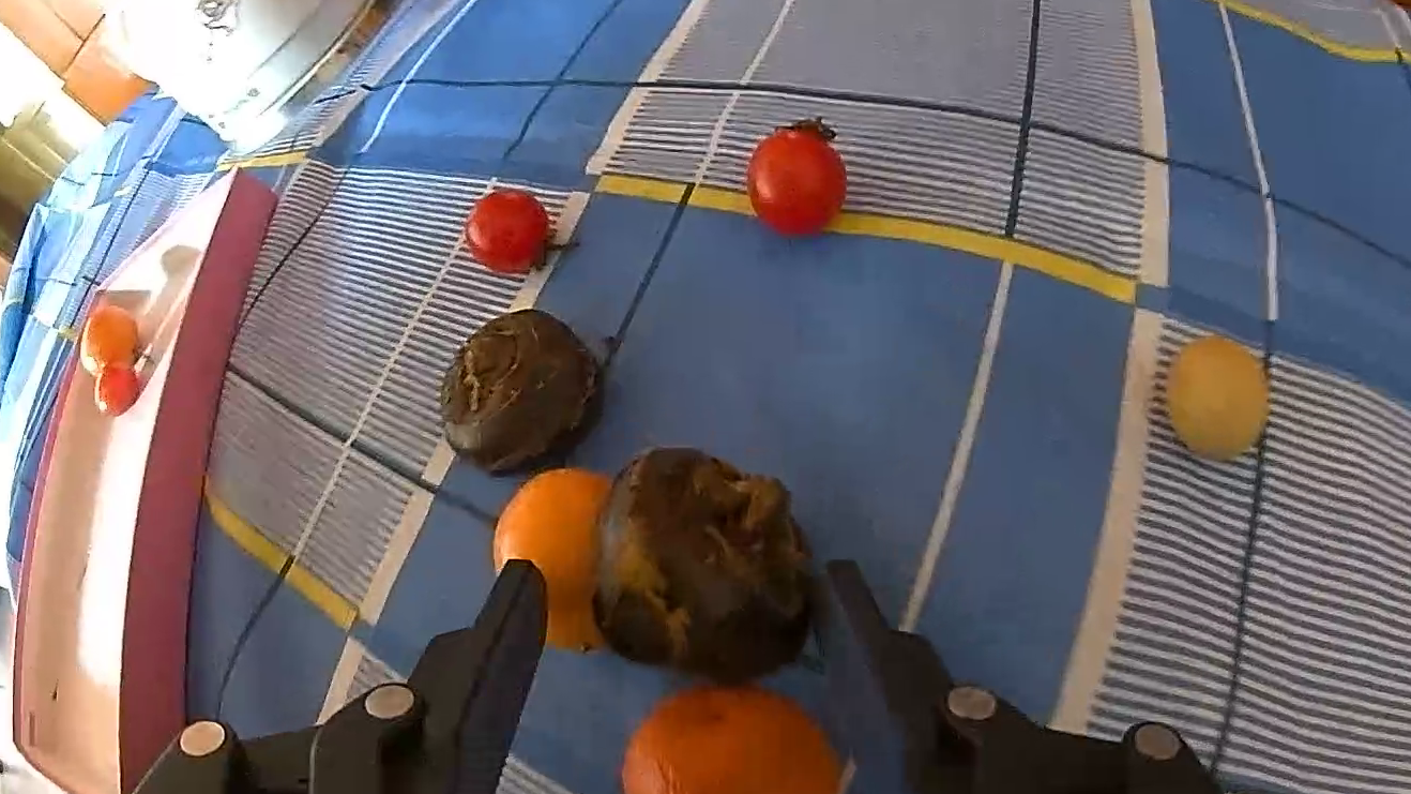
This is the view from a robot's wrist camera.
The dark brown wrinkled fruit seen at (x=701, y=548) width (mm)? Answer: 37 mm
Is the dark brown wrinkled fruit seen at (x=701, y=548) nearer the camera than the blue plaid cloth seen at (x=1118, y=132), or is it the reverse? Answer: the dark brown wrinkled fruit
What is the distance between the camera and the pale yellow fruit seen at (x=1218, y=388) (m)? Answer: 0.107 m
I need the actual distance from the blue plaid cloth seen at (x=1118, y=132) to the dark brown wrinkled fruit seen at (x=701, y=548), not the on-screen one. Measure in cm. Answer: 16.9 cm
